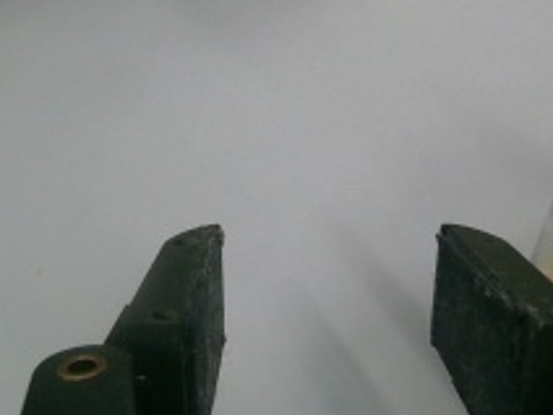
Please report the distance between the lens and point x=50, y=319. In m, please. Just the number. 0.181
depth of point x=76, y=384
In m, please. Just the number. 0.066
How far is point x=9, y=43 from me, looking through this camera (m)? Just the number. 0.272
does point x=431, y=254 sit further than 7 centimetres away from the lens yes
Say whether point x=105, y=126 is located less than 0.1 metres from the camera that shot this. no
